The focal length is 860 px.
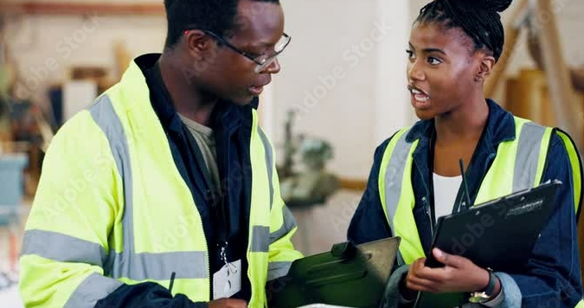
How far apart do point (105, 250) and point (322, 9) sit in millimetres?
5269

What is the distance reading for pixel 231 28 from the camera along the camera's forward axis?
5.24 ft

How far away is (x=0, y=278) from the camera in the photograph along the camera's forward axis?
649cm

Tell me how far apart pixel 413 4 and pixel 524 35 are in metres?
1.32

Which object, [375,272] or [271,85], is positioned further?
[271,85]

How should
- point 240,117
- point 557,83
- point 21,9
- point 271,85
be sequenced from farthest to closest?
point 21,9
point 271,85
point 557,83
point 240,117

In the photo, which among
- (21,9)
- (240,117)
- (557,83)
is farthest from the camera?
(21,9)

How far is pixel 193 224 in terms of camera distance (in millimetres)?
1560

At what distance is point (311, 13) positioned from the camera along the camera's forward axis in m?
6.61

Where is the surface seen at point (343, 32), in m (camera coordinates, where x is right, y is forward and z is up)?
(0.39, 6.61, 0.93)

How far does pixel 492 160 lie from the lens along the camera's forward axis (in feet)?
5.81

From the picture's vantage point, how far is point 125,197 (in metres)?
1.53

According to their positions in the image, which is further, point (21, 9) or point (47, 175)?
point (21, 9)

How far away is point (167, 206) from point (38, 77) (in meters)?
10.3

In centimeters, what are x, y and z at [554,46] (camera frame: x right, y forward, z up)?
(162, 534, 67)

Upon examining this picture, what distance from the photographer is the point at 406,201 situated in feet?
5.97

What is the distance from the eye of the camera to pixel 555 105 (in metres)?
5.29

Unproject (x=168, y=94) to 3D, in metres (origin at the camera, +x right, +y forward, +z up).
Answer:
(-0.24, 1.64, 0.11)

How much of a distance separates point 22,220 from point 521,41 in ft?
19.3

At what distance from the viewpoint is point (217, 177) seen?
1.68m

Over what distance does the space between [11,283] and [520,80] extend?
13.7 ft

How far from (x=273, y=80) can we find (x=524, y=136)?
491 cm

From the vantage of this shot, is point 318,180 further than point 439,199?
Yes
